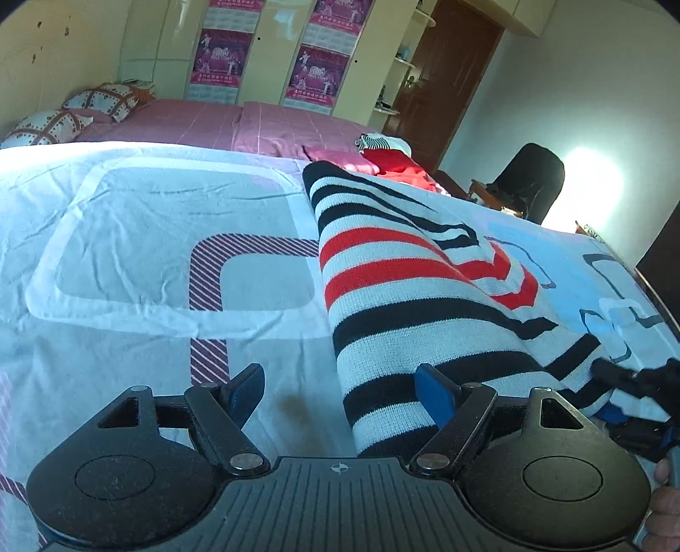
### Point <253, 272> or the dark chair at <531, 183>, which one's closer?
point <253, 272>

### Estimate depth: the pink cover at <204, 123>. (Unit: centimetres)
129

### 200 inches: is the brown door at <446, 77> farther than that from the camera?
No.

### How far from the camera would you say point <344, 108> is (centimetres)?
229

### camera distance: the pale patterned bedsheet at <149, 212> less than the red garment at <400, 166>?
Yes.

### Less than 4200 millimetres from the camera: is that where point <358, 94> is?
Yes.

